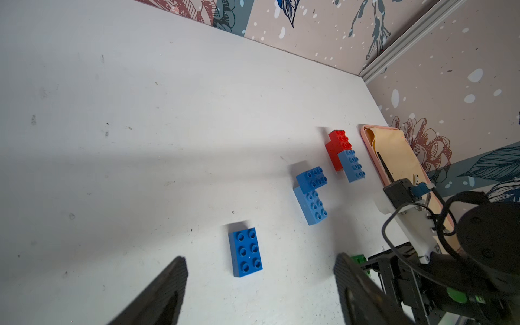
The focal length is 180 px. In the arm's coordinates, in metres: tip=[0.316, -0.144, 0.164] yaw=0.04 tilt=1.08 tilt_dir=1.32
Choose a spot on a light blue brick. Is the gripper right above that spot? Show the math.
Light blue brick: pixel (347, 157)
Going straight down, the gripper lands at: (195, 269)
Gap right in the image ≈ 0.272 m
Gap up in the image ≈ 0.194 m
Image right, in the arm's axes = (cos(yaw), sin(yaw)) = (cos(0.04), sin(0.04)) = (0.999, 0.040)
Image up, in the arm's axes = (-sin(yaw), cos(yaw)) = (-0.040, 0.999)
Move = gap right · image right + gap up · image up = 0.272 · (0.999, 0.040) + 0.194 · (-0.040, 0.999) = (0.264, 0.205) m
Target = tip + move = (0.316, -0.144) + (0.264, 0.205) = (0.580, 0.061) m
Distance to move = √(0.264² + 0.205²) = 0.334 m
Lined up (within 0.02 m)? 0.334 ≥ 0.02, so no
